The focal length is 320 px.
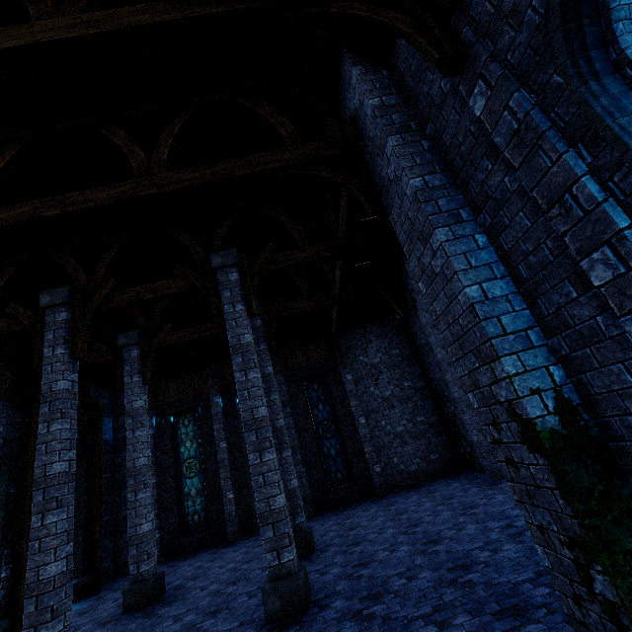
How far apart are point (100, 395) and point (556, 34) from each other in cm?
1660

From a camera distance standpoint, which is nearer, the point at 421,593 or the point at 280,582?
the point at 421,593

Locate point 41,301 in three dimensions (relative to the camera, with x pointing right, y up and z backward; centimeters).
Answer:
(-634, 33, -732)

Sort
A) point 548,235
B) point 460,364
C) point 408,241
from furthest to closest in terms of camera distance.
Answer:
point 408,241 → point 460,364 → point 548,235

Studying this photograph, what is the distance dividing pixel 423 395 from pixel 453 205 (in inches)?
467

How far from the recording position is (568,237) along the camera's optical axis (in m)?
2.48

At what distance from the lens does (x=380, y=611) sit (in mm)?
4520

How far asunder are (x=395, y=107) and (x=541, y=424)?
4.26m

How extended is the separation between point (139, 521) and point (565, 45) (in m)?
11.3

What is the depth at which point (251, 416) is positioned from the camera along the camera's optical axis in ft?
20.8

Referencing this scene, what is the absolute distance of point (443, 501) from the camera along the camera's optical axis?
9273 millimetres

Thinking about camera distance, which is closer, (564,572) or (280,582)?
(564,572)

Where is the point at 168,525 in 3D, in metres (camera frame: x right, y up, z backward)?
(-5.86, -8.33, -12.55)

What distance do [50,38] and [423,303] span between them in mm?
11531

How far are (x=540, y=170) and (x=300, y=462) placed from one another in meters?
13.0

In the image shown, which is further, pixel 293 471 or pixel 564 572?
pixel 293 471

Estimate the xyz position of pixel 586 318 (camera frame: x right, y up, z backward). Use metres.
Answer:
(2.20, -0.02, -2.58)

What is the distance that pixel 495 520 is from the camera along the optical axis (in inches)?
263

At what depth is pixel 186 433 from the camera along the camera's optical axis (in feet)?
46.3

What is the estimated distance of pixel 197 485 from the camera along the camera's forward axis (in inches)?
523

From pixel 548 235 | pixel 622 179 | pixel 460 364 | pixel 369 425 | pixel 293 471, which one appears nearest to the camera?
pixel 622 179

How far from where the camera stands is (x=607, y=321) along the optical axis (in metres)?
2.41

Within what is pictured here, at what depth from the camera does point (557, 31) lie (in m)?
1.97
